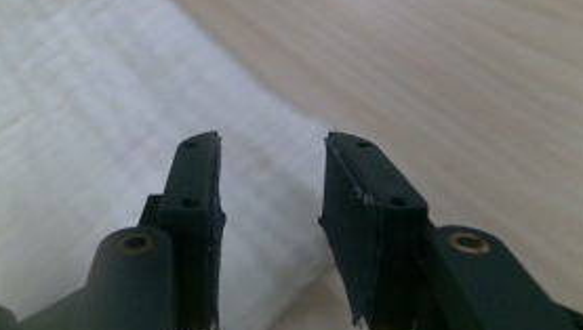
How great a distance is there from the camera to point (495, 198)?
14.5 centimetres

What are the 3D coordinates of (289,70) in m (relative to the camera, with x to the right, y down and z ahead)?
(-0.001, -0.035, 0.170)

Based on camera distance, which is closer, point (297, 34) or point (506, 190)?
point (506, 190)

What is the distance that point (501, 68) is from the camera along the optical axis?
0.171 meters

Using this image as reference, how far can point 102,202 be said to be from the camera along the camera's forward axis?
0.141 metres

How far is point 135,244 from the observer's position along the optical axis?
2.71 inches

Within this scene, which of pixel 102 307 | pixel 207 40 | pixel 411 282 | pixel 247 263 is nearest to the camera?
pixel 102 307

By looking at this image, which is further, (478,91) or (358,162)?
(478,91)

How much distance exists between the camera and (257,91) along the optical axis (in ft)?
0.538

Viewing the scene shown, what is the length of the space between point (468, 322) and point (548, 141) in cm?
11.6

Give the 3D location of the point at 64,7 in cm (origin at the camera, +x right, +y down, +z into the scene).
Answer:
(-10.0, -7.0, 18.7)

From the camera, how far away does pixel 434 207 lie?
5.65 inches

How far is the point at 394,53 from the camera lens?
6.87 inches

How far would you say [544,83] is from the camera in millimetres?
168

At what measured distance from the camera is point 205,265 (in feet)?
0.241

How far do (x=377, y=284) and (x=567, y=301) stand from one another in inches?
3.10

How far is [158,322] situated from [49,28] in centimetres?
17.2

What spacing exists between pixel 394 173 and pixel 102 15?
154mm

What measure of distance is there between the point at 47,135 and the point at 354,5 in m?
0.130

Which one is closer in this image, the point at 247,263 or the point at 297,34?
the point at 247,263

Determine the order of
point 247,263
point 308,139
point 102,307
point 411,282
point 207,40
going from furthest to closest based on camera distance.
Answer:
point 207,40 > point 308,139 > point 247,263 > point 411,282 > point 102,307

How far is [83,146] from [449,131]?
0.124 m

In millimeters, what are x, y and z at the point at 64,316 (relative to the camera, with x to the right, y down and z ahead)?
(-30, 20, 58)
